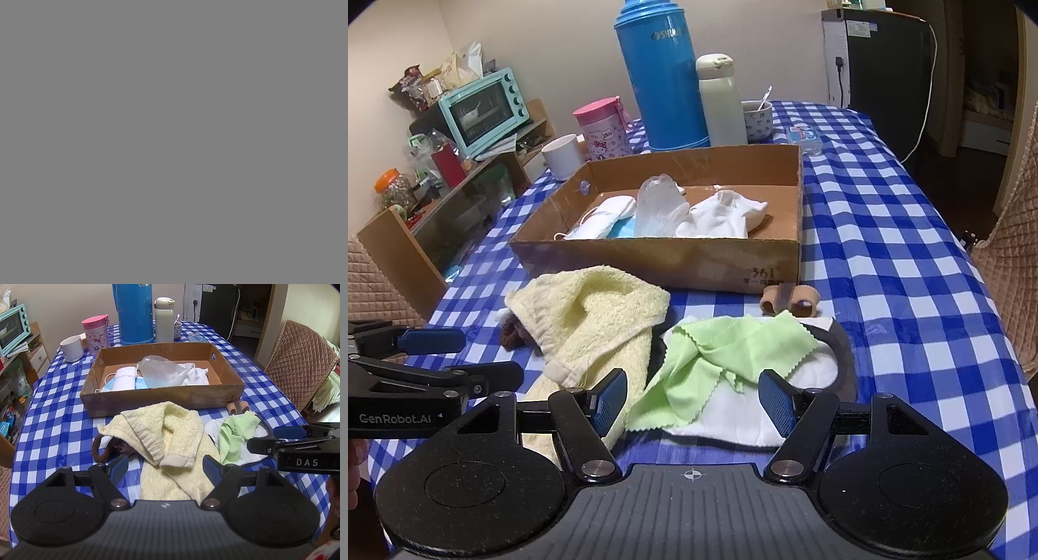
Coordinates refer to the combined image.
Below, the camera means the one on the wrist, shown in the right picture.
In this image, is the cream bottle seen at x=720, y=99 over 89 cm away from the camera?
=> No.
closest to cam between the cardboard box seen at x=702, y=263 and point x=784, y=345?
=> Point x=784, y=345 is nearer.
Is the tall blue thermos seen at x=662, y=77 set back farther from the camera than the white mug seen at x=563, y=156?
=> No.
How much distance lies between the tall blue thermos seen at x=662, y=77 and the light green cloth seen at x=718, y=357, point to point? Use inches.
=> The distance is about 18.6 in.
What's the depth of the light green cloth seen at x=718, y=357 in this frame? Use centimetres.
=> Looks like 22.6 cm.
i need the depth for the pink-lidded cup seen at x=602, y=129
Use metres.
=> Around 0.541 m.
